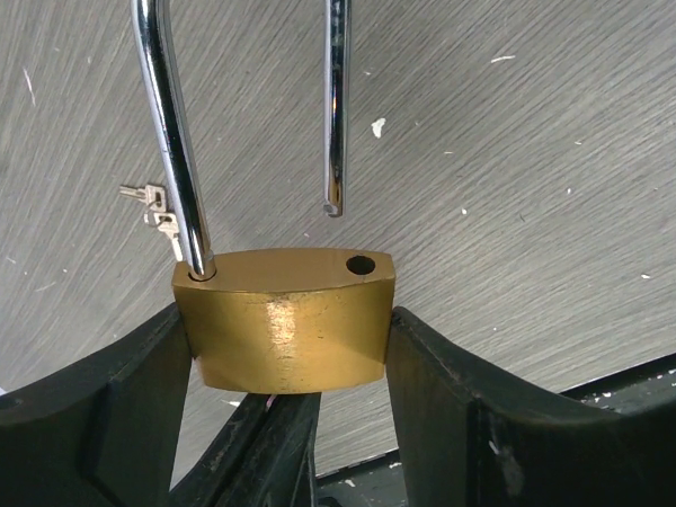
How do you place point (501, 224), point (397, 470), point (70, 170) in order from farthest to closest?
point (397, 470) > point (70, 170) > point (501, 224)

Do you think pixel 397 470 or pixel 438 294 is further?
pixel 397 470

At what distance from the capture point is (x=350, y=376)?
145 millimetres

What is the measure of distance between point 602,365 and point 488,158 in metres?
0.139

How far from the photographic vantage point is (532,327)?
28.7 cm

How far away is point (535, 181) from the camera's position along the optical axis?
9.63 inches

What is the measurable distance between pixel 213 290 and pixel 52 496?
0.234ft

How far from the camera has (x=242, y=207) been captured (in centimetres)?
30.8

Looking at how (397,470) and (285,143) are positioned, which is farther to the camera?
(397,470)

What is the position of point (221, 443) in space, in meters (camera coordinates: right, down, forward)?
(-0.036, 0.059, 0.147)

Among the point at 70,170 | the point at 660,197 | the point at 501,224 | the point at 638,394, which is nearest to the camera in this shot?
the point at 660,197

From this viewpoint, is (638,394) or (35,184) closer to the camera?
(638,394)

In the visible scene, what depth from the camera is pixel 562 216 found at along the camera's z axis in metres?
0.250

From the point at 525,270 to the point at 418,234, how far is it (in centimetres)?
6.0

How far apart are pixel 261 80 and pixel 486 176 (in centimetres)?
12.7

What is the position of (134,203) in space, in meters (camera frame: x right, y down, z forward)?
(-0.145, -0.036, 0.336)

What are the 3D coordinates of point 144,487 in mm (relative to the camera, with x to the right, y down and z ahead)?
(-41, 50, 99)

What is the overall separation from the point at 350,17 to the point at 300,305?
0.160 m

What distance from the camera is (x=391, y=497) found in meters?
0.412

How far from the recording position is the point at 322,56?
0.245m

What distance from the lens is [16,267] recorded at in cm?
42.5

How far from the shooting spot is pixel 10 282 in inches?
17.29

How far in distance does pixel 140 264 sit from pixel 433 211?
0.229m
